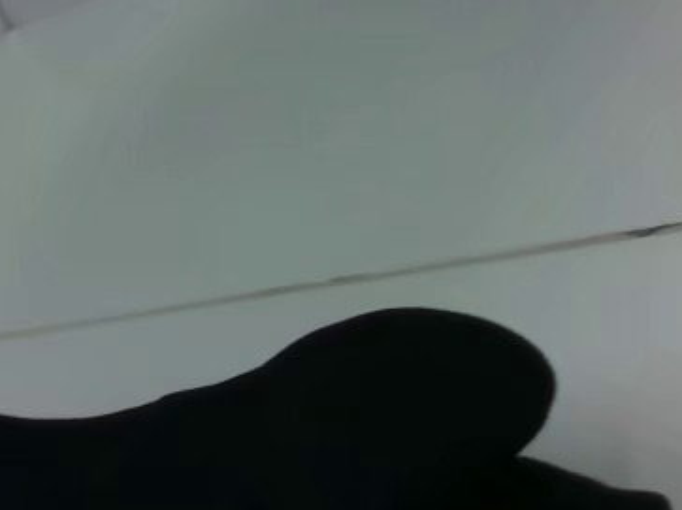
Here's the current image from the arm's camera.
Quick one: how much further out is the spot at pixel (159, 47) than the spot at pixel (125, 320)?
38.7 cm
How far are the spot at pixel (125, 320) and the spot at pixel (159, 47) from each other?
43.3 cm
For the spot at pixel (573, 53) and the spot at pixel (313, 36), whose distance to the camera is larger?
the spot at pixel (313, 36)
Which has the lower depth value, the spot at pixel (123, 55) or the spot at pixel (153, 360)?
the spot at pixel (153, 360)
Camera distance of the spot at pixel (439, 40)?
62.8 cm
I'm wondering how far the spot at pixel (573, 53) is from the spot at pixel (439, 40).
10.9 cm
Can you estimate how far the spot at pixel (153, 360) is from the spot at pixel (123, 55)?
50.6 cm
